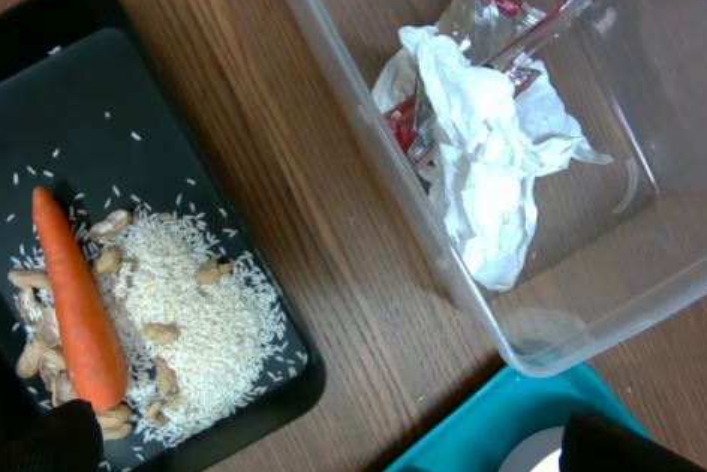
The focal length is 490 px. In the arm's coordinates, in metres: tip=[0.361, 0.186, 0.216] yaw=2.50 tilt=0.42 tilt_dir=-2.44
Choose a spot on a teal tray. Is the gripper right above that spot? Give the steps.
Teal tray: at (445, 471)
Going straight down, the gripper lands at: (297, 292)
Offset right in the picture ~ 0.101 m
Offset up in the picture ~ -0.120 m
Picture right, in the arm's axes = (cos(yaw), sin(yaw)) = (cos(2.50), sin(2.50)) = (-0.801, 0.598)
Picture up, in the arm's axes = (-sin(yaw), cos(yaw)) = (-0.598, -0.801)
Move = offset right * picture right + offset up * picture up = 0.101 * (-0.801, 0.598) + (-0.120) * (-0.598, -0.801) = (-0.009, 0.157) m
Target = tip + move = (0.361, 0.186) + (-0.009, 0.157) = (0.352, 0.343) m
Length of the move = sqrt((-0.009)**2 + 0.157**2) = 0.157 m
Lined up (within 0.02 m)? 0.157 >= 0.02, so no
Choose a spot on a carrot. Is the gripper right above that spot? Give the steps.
Carrot: at (96, 364)
Going straight down, the gripper lands at: (297, 292)
Offset right in the picture ~ -0.116 m
Offset up in the picture ~ -0.039 m
Picture right, in the arm's axes = (cos(yaw), sin(yaw)) = (cos(2.50), sin(2.50)) = (-0.801, 0.598)
Picture up, in the arm's axes = (-sin(yaw), cos(yaw)) = (-0.598, -0.801)
Move = offset right * picture right + offset up * picture up = -0.116 * (-0.801, 0.598) + (-0.039) * (-0.598, -0.801) = (0.116, -0.038) m
Target = tip + move = (0.361, 0.186) + (0.116, -0.038) = (0.477, 0.148) m
Length of the move = sqrt(0.116**2 + (-0.038)**2) = 0.122 m
Lined up (within 0.02 m)? 0.122 >= 0.02, so no
